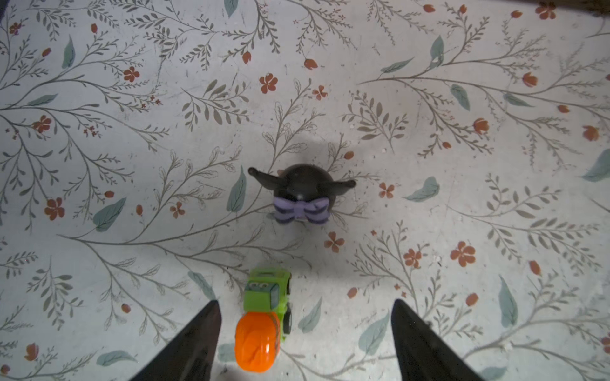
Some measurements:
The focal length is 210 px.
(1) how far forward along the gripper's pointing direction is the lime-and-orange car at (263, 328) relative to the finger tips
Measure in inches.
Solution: About 0.7 in.
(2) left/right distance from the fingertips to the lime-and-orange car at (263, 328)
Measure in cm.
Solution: Roughly 2.4 cm to the left for the lime-and-orange car at (263, 328).
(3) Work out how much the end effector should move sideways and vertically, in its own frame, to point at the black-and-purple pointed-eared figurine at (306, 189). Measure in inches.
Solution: The in-plane displacement from the gripper axis to the black-and-purple pointed-eared figurine at (306, 189) amounts to 0.1 in to the right and 1.4 in up.
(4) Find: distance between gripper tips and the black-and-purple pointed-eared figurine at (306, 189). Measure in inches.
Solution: The black-and-purple pointed-eared figurine at (306, 189) is 2.2 in away.
